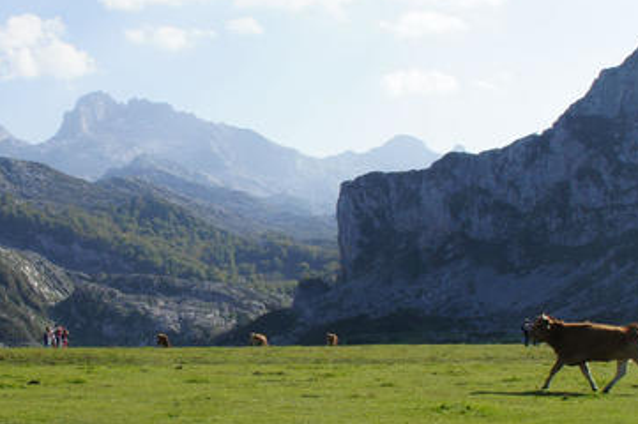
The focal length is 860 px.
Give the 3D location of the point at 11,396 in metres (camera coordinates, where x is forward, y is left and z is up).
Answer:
(27.15, 10.25, -6.18)

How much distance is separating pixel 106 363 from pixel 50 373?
8102 mm

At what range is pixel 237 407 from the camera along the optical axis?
25.5 metres

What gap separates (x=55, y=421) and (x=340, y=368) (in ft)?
77.3

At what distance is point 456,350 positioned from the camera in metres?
57.5

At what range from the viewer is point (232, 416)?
915 inches

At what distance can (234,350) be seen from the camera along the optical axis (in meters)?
55.8

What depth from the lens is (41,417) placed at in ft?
72.2

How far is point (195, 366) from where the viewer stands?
4383 cm

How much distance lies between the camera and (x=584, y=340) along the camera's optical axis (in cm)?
3305

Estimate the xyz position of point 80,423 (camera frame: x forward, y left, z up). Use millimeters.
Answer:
(21268, 6176, -5489)

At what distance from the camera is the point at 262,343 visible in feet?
216

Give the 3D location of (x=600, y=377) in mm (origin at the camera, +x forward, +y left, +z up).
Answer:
(39465, -12166, -7421)

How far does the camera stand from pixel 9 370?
38.9 metres
